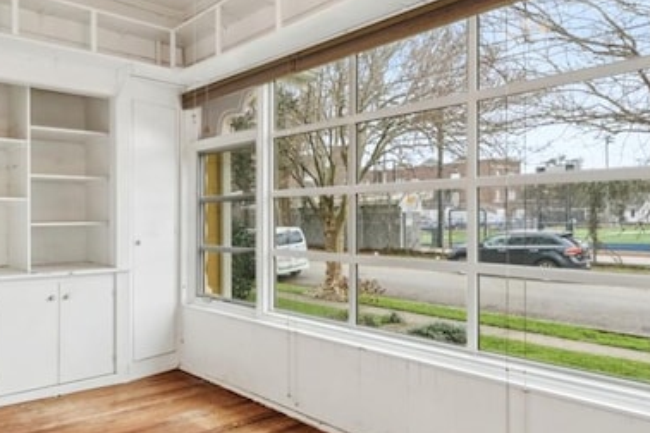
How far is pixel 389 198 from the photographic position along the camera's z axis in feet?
10.6

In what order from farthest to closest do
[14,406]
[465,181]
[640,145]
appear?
[14,406] > [465,181] > [640,145]

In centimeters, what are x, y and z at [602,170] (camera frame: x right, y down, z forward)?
(113, -19, 243)

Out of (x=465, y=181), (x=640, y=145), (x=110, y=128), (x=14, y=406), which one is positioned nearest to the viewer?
(x=640, y=145)

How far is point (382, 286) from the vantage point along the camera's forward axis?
328cm

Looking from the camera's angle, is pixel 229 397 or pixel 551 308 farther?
pixel 229 397

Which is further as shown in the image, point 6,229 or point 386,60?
point 6,229

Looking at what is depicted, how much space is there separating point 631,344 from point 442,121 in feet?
4.40

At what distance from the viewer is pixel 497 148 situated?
2760mm

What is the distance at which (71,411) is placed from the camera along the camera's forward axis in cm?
341

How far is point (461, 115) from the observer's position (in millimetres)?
2907

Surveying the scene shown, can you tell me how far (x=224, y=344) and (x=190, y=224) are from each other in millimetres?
1122

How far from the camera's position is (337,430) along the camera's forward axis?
3.21 metres

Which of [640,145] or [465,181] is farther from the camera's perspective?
[465,181]

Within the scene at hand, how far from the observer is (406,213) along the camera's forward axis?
315cm

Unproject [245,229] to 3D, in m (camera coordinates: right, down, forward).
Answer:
(-0.64, 0.10, 4.17)

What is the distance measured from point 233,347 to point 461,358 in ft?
5.90

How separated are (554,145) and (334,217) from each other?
1.39m

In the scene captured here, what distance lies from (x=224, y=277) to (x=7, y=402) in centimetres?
182

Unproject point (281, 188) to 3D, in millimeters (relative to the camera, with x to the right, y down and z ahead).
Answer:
(-327, -200, 3847)

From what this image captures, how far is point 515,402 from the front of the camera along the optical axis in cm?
250

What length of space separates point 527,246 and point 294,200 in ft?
5.25

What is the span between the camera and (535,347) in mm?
2646
